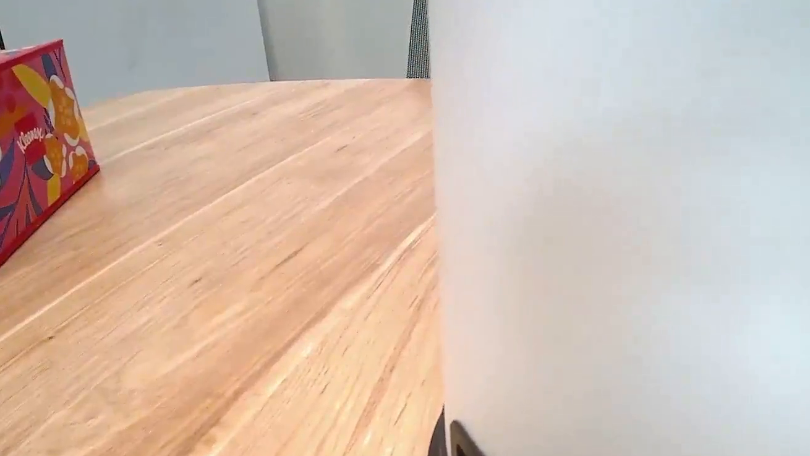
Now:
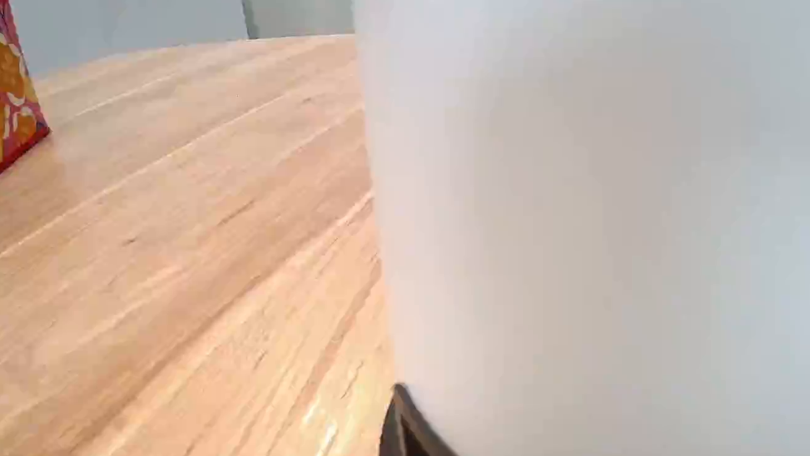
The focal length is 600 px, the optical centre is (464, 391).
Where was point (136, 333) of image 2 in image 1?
[213, 365]
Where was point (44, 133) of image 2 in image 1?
[95, 171]
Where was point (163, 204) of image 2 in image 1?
[221, 247]
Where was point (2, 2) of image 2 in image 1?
[58, 47]
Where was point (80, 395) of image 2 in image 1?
[170, 416]
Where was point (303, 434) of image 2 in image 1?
[365, 452]
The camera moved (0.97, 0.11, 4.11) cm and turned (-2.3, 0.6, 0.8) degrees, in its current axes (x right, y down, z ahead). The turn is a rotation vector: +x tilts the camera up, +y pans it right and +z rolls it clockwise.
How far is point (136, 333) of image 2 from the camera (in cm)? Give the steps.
Match in image 1: (213, 365)
Lens distortion: too large to triangulate
Depth ≈ 22.3 cm
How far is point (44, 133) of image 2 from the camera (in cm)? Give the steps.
Match in image 1: (95, 171)
Lens distortion: too large to triangulate
Depth ≈ 45.8 cm
